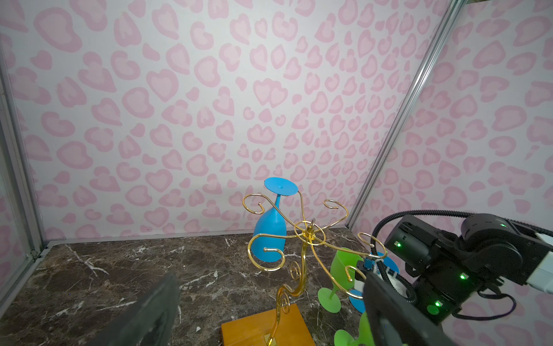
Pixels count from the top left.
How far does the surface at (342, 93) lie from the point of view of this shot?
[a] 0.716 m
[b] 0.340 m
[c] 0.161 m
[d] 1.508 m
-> [a]
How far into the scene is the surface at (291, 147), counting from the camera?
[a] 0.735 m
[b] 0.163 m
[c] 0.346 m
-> [a]
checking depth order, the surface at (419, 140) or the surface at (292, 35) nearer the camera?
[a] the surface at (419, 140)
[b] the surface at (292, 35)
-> [b]
